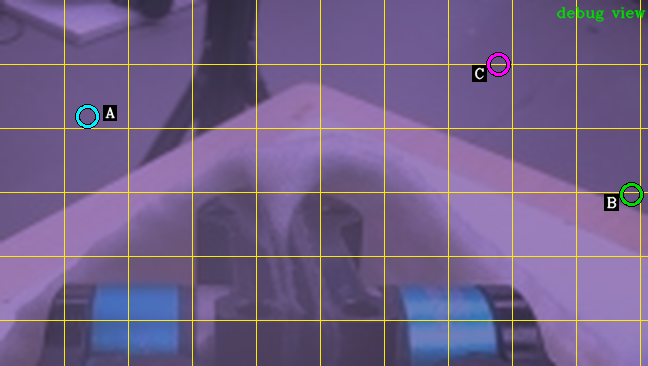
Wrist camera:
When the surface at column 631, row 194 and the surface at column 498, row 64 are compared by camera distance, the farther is the surface at column 498, row 64.
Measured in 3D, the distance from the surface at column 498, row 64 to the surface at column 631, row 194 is 0.73 metres.
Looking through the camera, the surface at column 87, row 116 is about 1.98 metres away.
